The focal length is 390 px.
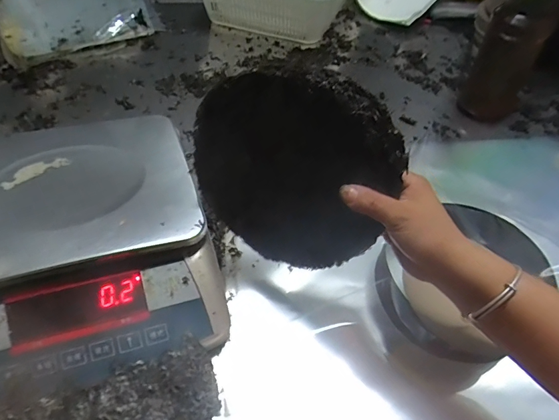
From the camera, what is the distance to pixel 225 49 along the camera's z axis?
86.4cm

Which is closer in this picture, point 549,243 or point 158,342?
point 158,342

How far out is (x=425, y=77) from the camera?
31.68 inches

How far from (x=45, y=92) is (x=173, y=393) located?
652 millimetres

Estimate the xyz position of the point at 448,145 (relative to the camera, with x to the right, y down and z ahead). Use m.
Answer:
(0.290, -0.111, 0.676)

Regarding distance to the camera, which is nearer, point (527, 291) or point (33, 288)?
point (527, 291)

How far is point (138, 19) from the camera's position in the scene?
2.882 feet

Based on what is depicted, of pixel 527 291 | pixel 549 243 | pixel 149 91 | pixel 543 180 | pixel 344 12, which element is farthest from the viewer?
pixel 344 12

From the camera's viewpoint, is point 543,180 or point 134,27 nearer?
point 543,180

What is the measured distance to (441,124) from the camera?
72.3 cm

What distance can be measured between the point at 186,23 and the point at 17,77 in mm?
381

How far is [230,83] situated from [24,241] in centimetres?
28.0

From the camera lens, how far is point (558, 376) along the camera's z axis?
12.17 inches

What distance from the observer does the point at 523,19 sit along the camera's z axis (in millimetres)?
619

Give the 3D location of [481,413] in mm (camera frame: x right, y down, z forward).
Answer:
(231, 233, 449)

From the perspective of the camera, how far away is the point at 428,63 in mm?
838

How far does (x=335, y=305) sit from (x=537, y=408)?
0.239 metres

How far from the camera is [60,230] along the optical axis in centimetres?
43.7

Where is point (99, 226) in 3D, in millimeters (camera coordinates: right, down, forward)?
(-204, 19, 447)

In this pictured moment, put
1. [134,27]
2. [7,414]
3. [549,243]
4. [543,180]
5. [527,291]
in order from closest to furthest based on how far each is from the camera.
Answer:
1. [527,291]
2. [7,414]
3. [549,243]
4. [543,180]
5. [134,27]

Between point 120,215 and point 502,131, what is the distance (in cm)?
68.2

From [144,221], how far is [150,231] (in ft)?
0.051

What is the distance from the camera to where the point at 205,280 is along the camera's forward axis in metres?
0.452
